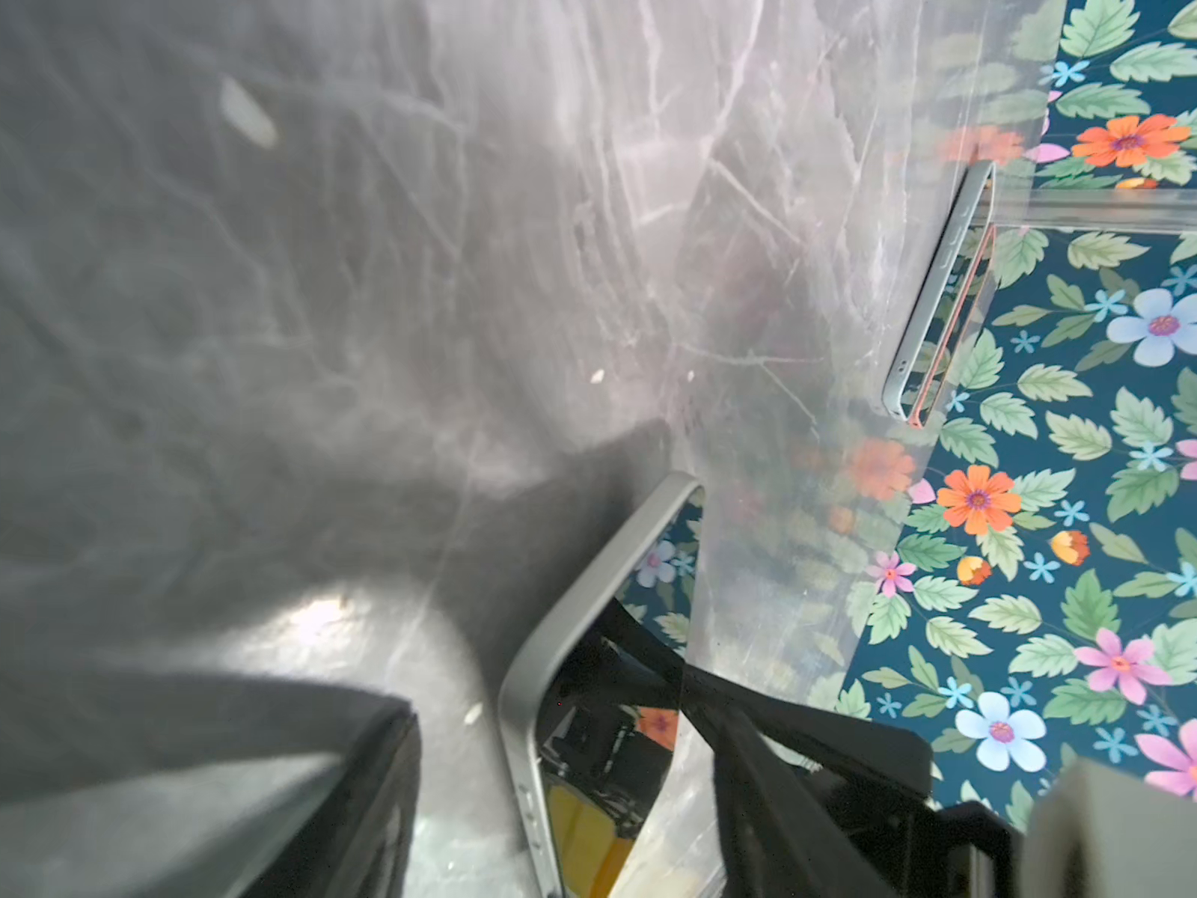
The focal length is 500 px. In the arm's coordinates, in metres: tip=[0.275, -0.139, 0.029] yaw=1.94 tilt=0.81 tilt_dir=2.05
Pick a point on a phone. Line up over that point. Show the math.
Phone: pixel (581, 592)
Where the gripper would land: (492, 677)
Gap right in the picture ≈ 0.011 m
Gap up in the picture ≈ 0.023 m
Picture right, in the arm's axes = (cos(yaw), sin(yaw)) = (cos(1.94), sin(1.94)) = (-0.361, 0.933)
Picture up, in the arm's axes = (-sin(yaw), cos(yaw)) = (-0.933, -0.361)
Move = gap right × picture right + gap up × picture up = 0.011 × (-0.361, 0.933) + 0.023 × (-0.933, -0.361) = (-0.025, 0.002) m
Target = tip + move = (0.275, -0.139) + (-0.025, 0.002) = (0.250, -0.137) m
Distance to move = √((-0.025)² + 0.002²) = 0.025 m
Lined up before moving (within 0.02 m)? 0.025 ≥ 0.02, so no
